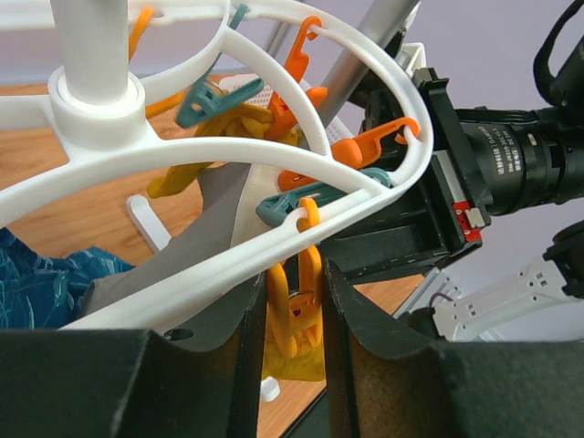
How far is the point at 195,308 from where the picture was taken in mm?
94

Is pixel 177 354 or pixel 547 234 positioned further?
pixel 547 234

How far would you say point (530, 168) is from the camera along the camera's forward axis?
185 millimetres

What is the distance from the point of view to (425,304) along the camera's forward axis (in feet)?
2.594

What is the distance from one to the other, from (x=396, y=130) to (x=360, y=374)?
0.138m

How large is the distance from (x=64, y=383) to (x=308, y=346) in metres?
0.133

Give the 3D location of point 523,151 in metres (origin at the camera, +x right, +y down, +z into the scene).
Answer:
(0.118, -0.036, 0.184)

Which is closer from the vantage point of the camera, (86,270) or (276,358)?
(276,358)

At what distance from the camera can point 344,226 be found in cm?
12.8

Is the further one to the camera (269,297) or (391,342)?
(269,297)

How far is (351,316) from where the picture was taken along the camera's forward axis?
0.301 feet

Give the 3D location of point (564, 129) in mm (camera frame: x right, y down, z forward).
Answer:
(142, -49, 187)

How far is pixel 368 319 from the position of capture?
0.292 feet

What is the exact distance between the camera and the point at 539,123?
0.192 metres

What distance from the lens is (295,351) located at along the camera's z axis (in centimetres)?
15.3

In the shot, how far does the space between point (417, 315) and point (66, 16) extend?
59.8cm

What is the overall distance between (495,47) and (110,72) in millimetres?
755
